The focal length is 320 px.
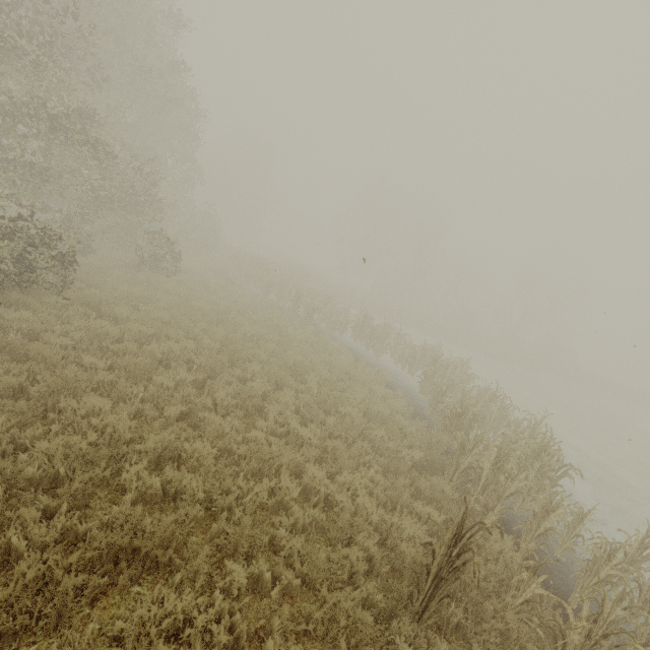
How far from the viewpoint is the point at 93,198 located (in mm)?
14703

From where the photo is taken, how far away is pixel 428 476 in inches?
295

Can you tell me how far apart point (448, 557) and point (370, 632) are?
4.10 ft

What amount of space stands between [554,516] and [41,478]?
8.46 meters

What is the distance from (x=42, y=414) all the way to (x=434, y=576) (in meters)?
6.70

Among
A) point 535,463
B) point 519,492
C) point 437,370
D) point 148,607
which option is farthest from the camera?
point 437,370

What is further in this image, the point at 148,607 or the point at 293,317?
the point at 293,317

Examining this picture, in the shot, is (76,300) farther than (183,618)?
Yes

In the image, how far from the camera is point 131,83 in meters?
15.5

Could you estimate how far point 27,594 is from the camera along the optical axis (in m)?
3.35

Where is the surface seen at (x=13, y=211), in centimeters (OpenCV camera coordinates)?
(-1748, -636, 1825)

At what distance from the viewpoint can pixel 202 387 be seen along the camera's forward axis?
8.34 m

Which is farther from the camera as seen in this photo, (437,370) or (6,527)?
(437,370)

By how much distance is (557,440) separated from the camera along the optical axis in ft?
50.0

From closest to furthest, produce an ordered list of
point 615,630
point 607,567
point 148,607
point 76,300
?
point 148,607 < point 615,630 < point 607,567 < point 76,300

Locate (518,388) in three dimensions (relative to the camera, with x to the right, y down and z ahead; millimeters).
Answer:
(14194, 4657, 23844)

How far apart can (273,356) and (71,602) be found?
8.56 m

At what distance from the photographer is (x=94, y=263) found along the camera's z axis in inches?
541

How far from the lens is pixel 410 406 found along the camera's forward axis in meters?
11.2

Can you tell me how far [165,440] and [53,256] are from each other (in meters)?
6.97

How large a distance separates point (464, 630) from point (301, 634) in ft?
7.56
